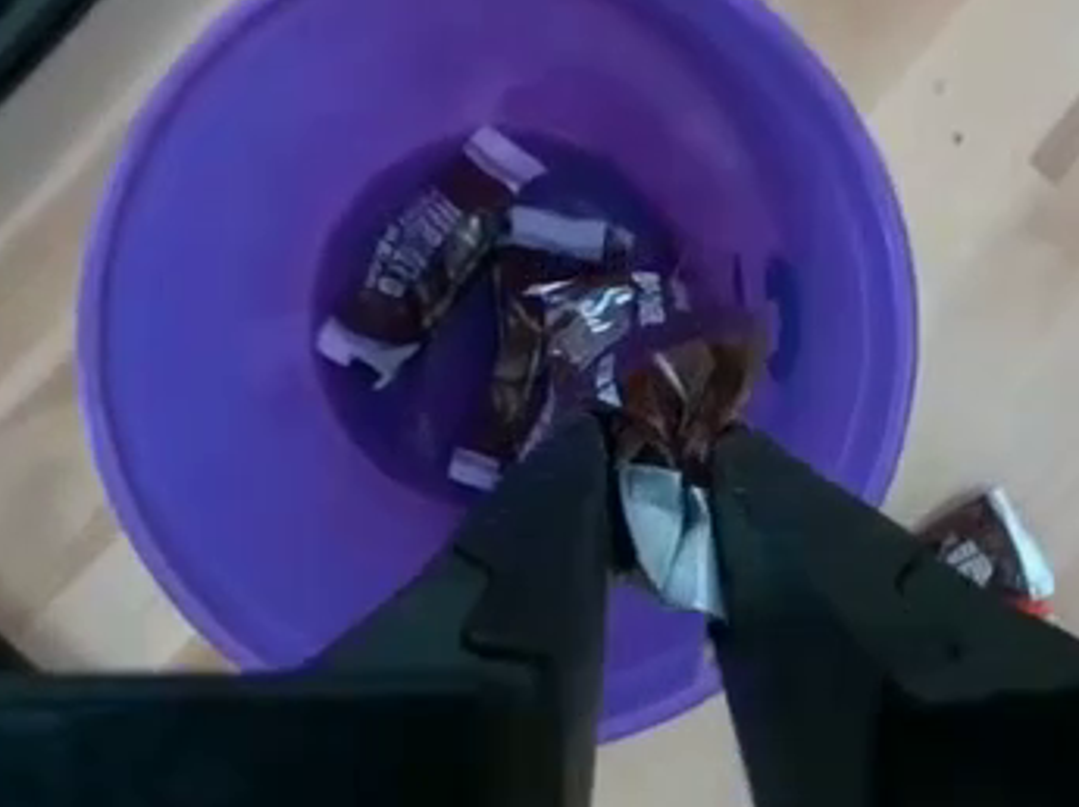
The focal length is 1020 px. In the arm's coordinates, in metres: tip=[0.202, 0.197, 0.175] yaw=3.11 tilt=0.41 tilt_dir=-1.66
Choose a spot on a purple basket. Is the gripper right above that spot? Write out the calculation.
Purple basket: pixel (179, 182)
Going straight down, the gripper lands at: (585, 392)
Error right in the picture ≈ -0.079 m
Error up in the picture ≈ 0.043 m
Picture right, in the arm's axes = (cos(yaw), sin(yaw)) = (cos(3.11), sin(3.11)) = (-1.000, 0.032)
Picture up, in the arm's axes = (-sin(yaw), cos(yaw)) = (-0.032, -1.000)
Move = error right × picture right + error up × picture up = -0.079 × (-1.000, 0.032) + 0.043 × (-0.032, -1.000) = (0.078, -0.046) m
Target = tip + move = (0.202, 0.197) + (0.078, -0.046) = (0.280, 0.151) m
Distance to move = √(0.078² + (-0.046)²) = 0.091 m
Lined up (within 0.02 m)? 0.091 ≥ 0.02, so no
